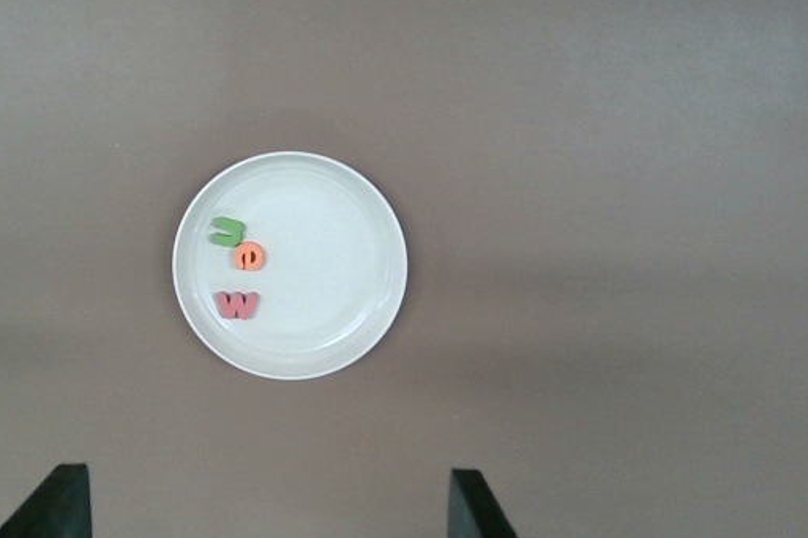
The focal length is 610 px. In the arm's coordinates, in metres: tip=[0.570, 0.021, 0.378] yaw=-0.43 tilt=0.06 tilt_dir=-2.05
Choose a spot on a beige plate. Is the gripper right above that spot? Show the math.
Beige plate: at (344, 196)
Where the gripper would land: (299, 250)
Gap right in the image: about 0.040 m
Gap up in the image: about 0.047 m
Image right, in the arm's axes = (cos(yaw), sin(yaw)) = (cos(-0.43), sin(-0.43)) = (0.909, -0.417)
Image up, in the arm's axes = (-sin(yaw), cos(yaw)) = (0.417, 0.909)
Move = gap right * image right + gap up * image up = 0.040 * (0.909, -0.417) + 0.047 * (0.417, 0.909) = (0.056, 0.026) m
Goal = tip + move = (0.570, 0.021) + (0.056, 0.026) = (0.626, 0.047) m
Length of the move = sqrt(0.056^2 + 0.026^2) = 0.062 m
Lined up (within 0.02 m)? 0.062 >= 0.02, so no
